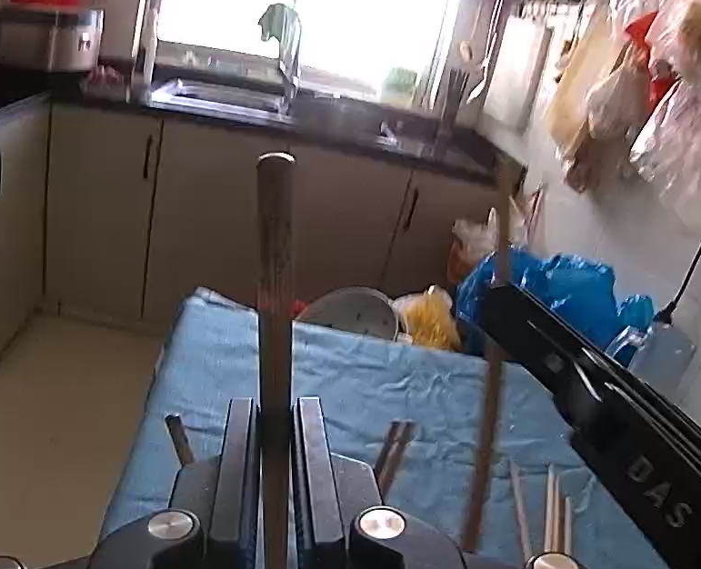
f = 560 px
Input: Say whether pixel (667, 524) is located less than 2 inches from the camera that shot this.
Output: No.
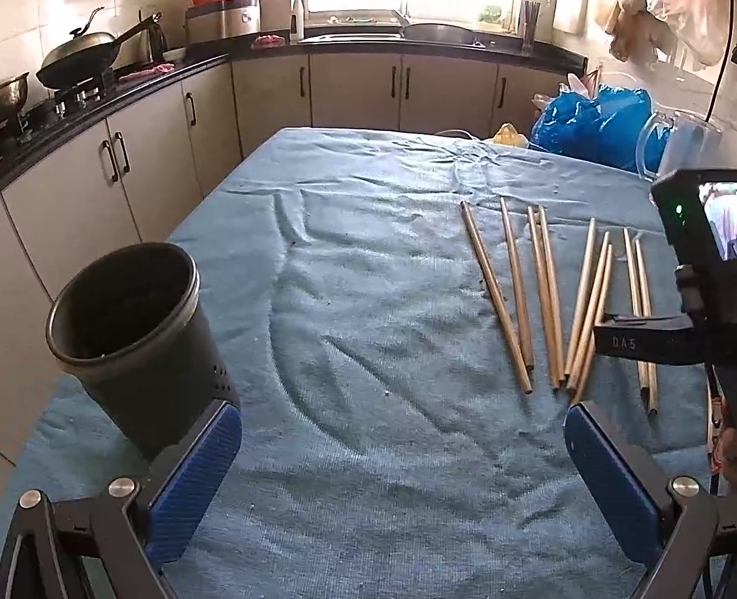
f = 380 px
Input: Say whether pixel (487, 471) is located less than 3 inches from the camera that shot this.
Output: No.
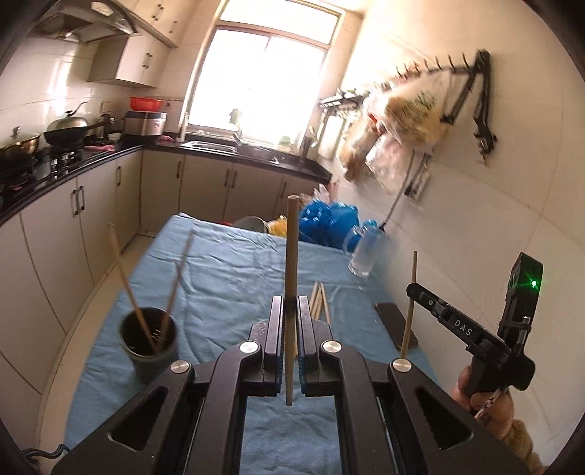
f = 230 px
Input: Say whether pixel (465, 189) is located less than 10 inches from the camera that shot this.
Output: No.
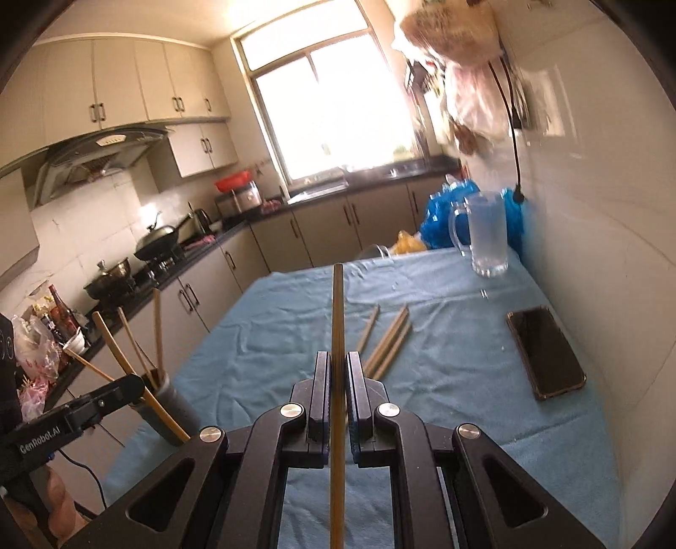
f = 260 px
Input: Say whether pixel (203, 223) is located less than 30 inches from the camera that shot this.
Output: No.
